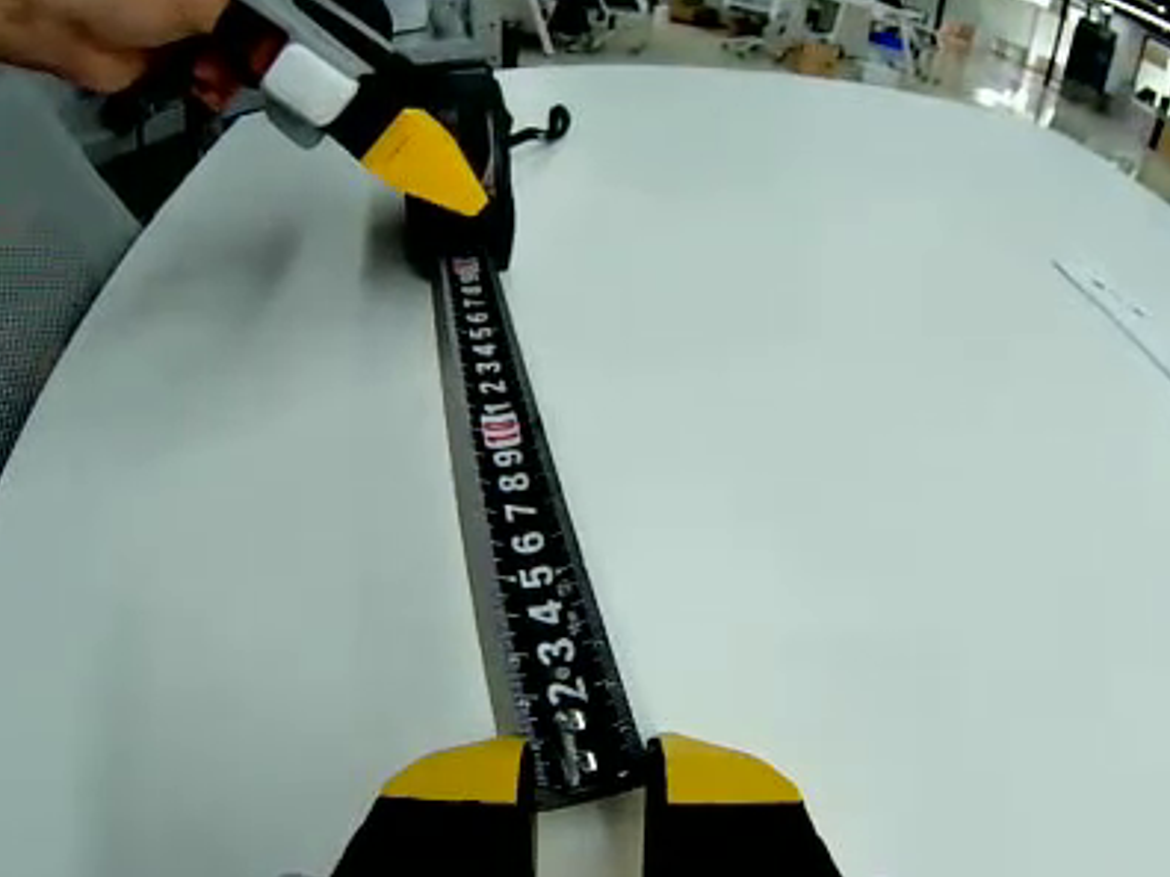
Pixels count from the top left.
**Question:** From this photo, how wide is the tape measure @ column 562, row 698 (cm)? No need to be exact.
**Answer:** Approximately 3 centimetres.

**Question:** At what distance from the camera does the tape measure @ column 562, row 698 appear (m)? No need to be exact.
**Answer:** 0.12 metres.

